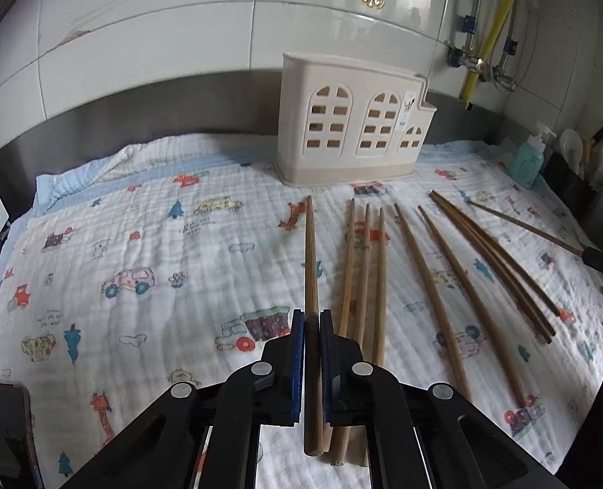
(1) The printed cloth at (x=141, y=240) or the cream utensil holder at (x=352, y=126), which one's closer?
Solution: the printed cloth
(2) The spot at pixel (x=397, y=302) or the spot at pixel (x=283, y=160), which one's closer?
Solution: the spot at pixel (x=397, y=302)
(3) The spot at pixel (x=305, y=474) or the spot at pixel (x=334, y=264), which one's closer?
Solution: the spot at pixel (x=305, y=474)
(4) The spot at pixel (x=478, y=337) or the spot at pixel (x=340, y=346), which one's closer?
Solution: the spot at pixel (x=340, y=346)
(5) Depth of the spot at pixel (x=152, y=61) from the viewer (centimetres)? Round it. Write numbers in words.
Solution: twenty-four centimetres
